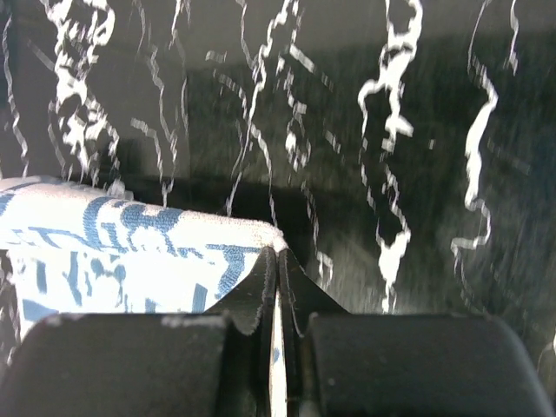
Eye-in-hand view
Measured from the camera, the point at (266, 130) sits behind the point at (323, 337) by 162 mm.
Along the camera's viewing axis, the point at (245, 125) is 199 mm out.
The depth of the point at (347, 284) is 195 mm.
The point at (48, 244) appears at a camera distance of 200 mm.
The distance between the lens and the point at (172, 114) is 215 mm.
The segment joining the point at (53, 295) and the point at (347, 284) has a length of 238 mm.
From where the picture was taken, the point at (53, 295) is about 274 mm away.
